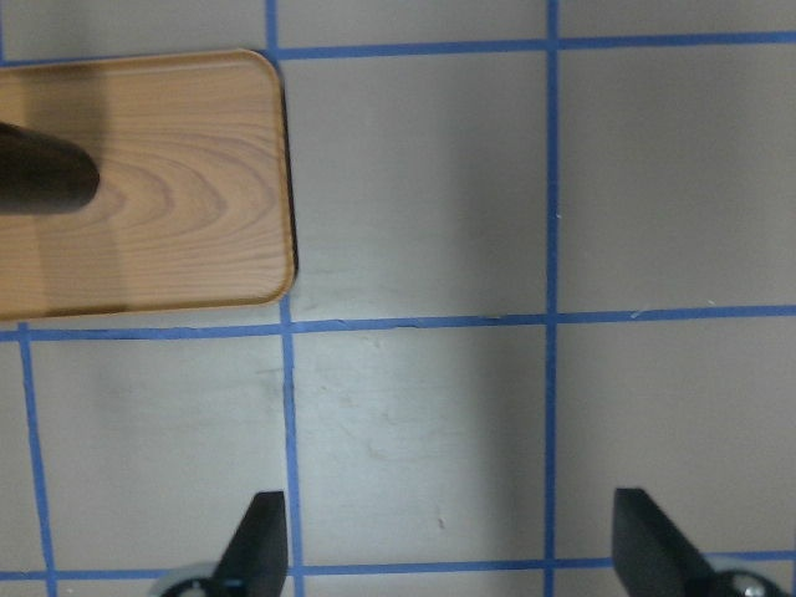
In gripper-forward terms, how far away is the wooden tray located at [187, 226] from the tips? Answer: 36.4 centimetres.
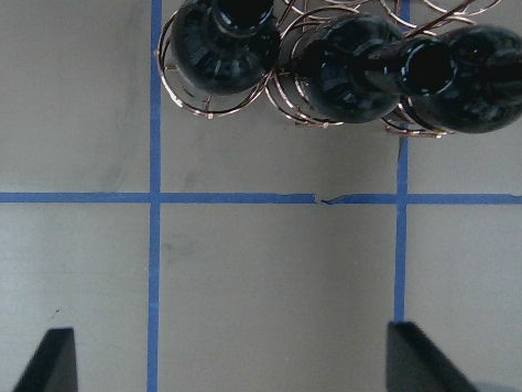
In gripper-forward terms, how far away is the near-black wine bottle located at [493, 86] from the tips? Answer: 14.5 centimetres.
